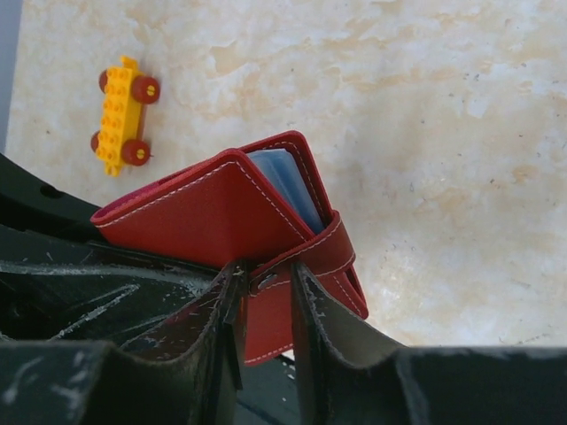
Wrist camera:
the red cover at (211,217) left or right of hand: left
measured depth of the red cover at (211,217) (centimetres): 13.2
